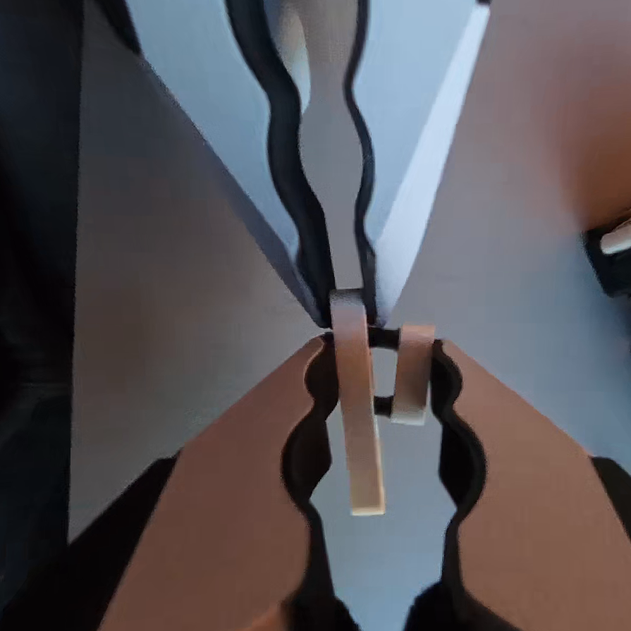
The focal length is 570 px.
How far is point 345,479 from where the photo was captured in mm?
172

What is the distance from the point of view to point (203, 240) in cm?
17.3

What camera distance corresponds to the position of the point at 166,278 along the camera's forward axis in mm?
168

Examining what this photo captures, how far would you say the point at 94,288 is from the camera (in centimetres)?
16.3

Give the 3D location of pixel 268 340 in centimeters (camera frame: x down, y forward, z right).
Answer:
(1.0, 17.3, -1.2)

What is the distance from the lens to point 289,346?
174 mm

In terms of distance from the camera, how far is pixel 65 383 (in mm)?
281

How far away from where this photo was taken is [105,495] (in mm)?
155

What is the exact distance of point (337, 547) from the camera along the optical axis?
16.8 cm

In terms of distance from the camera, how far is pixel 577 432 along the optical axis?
0.646 feet
